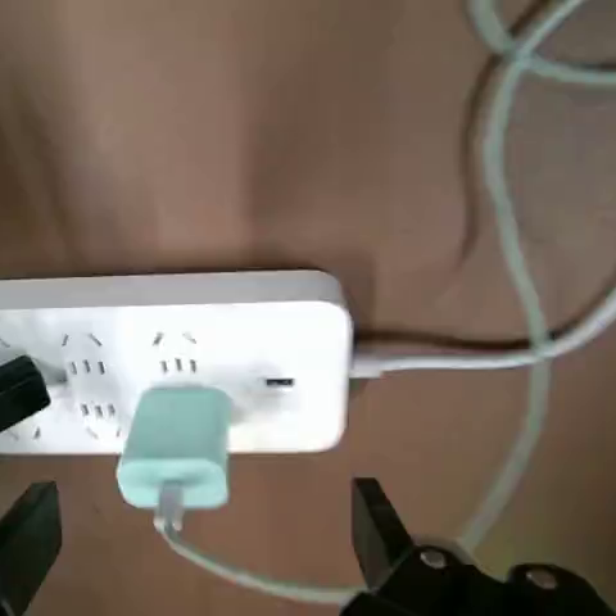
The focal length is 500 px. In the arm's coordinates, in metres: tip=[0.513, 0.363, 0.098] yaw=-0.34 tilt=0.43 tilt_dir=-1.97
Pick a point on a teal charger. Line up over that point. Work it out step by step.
Teal charger: pixel (177, 439)
Spot straight below the gripper: (221, 358)
Error right in the image ≈ -0.016 m
Error up in the image ≈ -0.020 m
Image right, in the arm's axes = (cos(yaw), sin(yaw)) = (cos(-0.34), sin(-0.34)) = (0.943, -0.333)
Image up, in the arm's axes = (-sin(yaw), cos(yaw)) = (0.333, 0.943)
Move = error right × image right + error up × image up = -0.016 × (0.943, -0.333) + (-0.020) × (0.333, 0.943) = (-0.022, -0.014) m
Goal = tip + move = (0.513, 0.363) + (-0.022, -0.014) = (0.491, 0.349) m
Distance to move = √((-0.022)² + (-0.014)²) = 0.026 m
Already lined up (within 0.02 m)? 0.026 ≥ 0.02, so no
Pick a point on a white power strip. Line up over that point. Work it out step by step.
White power strip: pixel (266, 336)
Spot straight below the gripper: (221, 358)
Error right in the image ≈ 0.018 m
Error up in the image ≈ 0.011 m
Image right, in the arm's axes = (cos(yaw), sin(yaw)) = (cos(-0.34), sin(-0.34)) = (0.943, -0.333)
Image up, in the arm's axes = (-sin(yaw), cos(yaw)) = (0.333, 0.943)
Move = error right × image right + error up × image up = 0.018 × (0.943, -0.333) + 0.011 × (0.333, 0.943) = (0.021, 0.004) m
Goal = tip + move = (0.513, 0.363) + (0.021, 0.004) = (0.534, 0.367) m
Distance to move = √(0.021² + 0.004²) = 0.021 m
Already lined up (within 0.02 m)? 0.021 ≥ 0.02, so no
